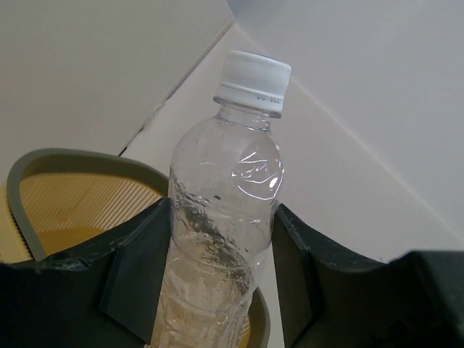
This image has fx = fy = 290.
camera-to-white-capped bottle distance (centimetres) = 13
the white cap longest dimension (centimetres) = 3
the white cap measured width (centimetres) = 2
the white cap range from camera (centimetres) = 12
